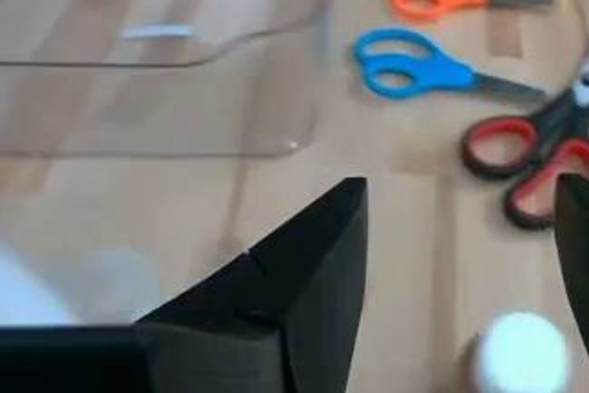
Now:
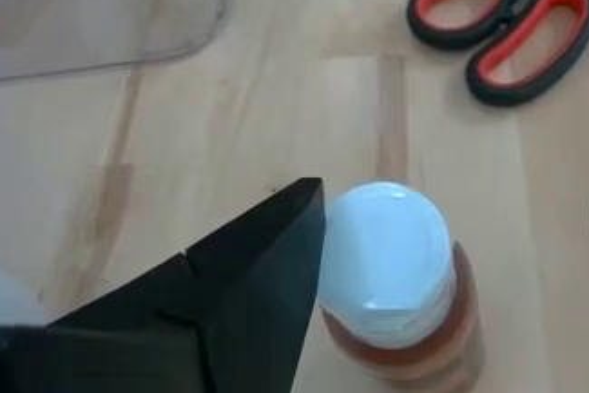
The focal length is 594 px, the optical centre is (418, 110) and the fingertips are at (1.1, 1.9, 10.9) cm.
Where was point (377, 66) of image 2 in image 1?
[435, 185]
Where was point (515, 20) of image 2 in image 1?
[541, 163]
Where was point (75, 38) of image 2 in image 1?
[192, 130]
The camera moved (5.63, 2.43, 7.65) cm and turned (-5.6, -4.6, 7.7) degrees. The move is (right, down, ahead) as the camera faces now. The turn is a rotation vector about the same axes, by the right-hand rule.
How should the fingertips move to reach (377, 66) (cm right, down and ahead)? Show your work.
Match in image 1: (435, 185)
Lens distortion: small
Without the rotation = (435, 185) rotated by (5.6, 4.6, -7.7) degrees = (489, 121)
Shift in x = 489 − 377 = 112 px
Pixels from centre = 489 − 418 = 71 px
Depth = (focal length × move right − pixels from centre × move ahead) ÷ shift = (594 × 5.63 − 71 × 7.65) ÷ 112 = (3344.22 − 543.15) ÷ 112 = 2801.07 ÷ 112 = 25.0 cm
Right of the camera = (x − centre x) × depth ÷ focal length = (377 − 418) × 25.0 ÷ 594 = -1.7 cm
Down from the camera = (y − centre y) × depth ÷ focal length = (66 − 110) × 25.0 ÷ 594 = -1.9 cm
From the fingertips = (right, down, depth) − fingertips = (-1.7, -1.9, 25.0) − (1.1, 1.9, 10.9) = (-2.8, -3.8, 14.1) cm
If I closed now, would that point be between the fingertips? no
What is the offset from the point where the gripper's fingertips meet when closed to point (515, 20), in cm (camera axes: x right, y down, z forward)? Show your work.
Match in image 1: (541, 163)
Lens distortion: small
Without the rotation = (541, 163) rotated by (5.6, 4.6, -7.7) degrees = (593, 85)
Shift in x = 593 − 515 = 78 px
Pixels from centre = 593 − 418 = 175 px
Depth = (focal length × move right − pixels from centre × move ahead) ÷ shift = (594 × 5.63 − 175 × 7.65) ÷ 78 = (3344.22 − 1338.75) ÷ 78 = 2005.47 ÷ 78 = 25.7 cm
Right of the camera = (x − centre x) × depth ÷ focal length = (515 − 418) × 25.7 ÷ 594 = 4.2 cm
Down from the camera = (y − centre y) × depth ÷ focal length = (20 − 110) × 25.7 ÷ 594 = -3.9 cm
From the fingertips = (right, down, depth) − fingertips = (4.2, -3.9, 25.7) − (1.1, 1.9, 10.9) = (3.1, -5.8, 14.8) cm
If I closed now, would that point be between the fingertips? no
